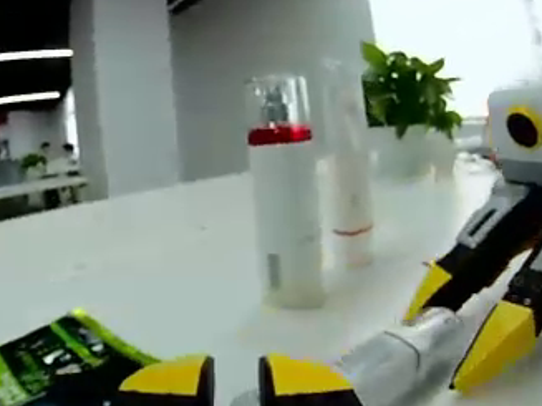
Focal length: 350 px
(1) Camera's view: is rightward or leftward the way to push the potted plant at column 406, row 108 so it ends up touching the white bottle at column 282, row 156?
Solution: Leftward.
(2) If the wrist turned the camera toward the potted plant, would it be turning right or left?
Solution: Right.
